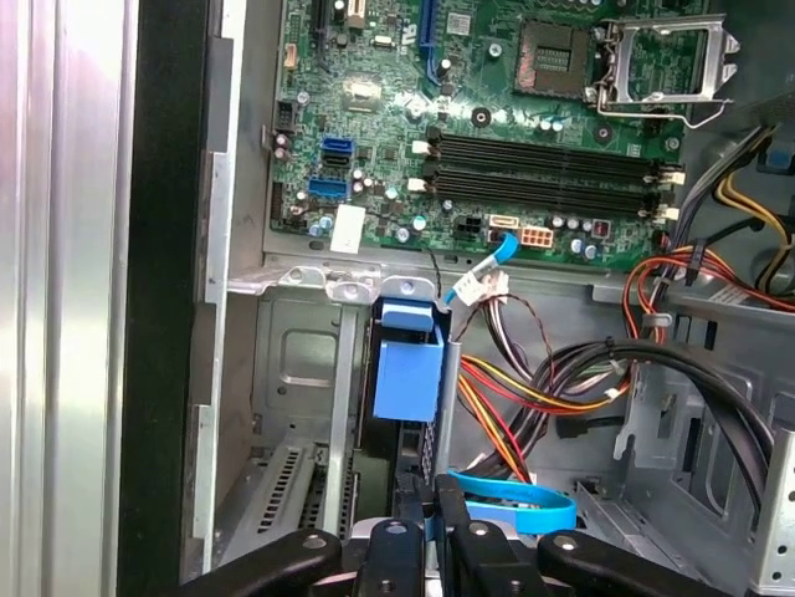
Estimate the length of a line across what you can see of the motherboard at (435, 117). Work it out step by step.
True size ≈ 24.2 cm
Edges: (276, 106), (681, 136)
Size in pixels = sqrt((681 - 276)^2 + (136 - 106)^2) = 406 px
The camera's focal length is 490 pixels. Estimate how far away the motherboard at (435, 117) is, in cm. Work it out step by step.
Depth = focal length * true size / size in pixels = 490 * 24.2 / 406 = 29.2 cm
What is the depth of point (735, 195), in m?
0.265
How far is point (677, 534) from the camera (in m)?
0.268
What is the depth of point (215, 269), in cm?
14.6
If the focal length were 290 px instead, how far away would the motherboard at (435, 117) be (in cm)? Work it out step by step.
Depth = focal length * true size / size in pixels = 290 * 24.2 / 406 = 17.3 cm
